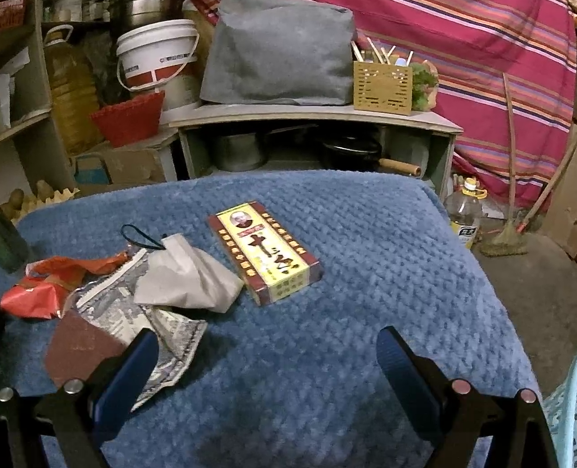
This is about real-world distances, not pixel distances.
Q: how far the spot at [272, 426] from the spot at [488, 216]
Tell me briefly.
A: Close to 55.2 inches.
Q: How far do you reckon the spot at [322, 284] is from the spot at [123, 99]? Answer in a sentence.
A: That's roughly 39.9 inches.
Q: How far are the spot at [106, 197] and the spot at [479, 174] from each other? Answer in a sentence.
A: That's roughly 52.8 inches.
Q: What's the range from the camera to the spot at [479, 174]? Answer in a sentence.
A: Its depth is about 40.1 inches.
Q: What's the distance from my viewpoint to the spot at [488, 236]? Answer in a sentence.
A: Its depth is about 41.0 inches.
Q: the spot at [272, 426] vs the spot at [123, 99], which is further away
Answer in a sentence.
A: I think the spot at [123, 99].
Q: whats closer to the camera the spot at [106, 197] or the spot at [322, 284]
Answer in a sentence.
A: The spot at [322, 284] is in front.
